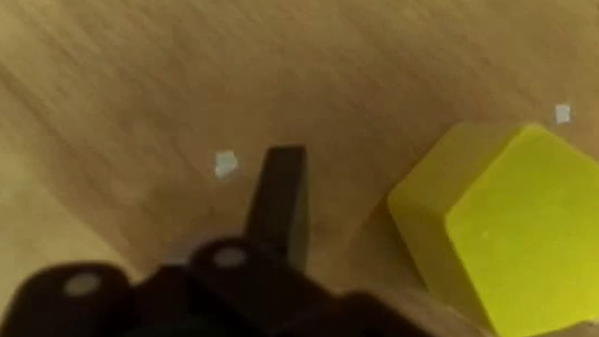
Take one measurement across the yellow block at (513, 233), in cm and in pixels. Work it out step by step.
Actual span ≈ 4.3 cm
Edges: (459, 311), (573, 147)
Span in pixels = √((573 − 459)² + (311 − 147)²) = 200 px
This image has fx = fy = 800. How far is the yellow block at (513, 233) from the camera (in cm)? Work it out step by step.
Distance from the camera = focal length × actual span / span in pixels = 800 × 4.3 / 200 = 17.2 cm
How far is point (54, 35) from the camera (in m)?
0.182
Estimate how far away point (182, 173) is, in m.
0.186
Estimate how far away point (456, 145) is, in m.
0.188
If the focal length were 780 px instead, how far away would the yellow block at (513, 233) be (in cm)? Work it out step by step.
Distance from the camera = focal length × actual span / span in pixels = 780 × 4.3 / 200 = 16.8 cm
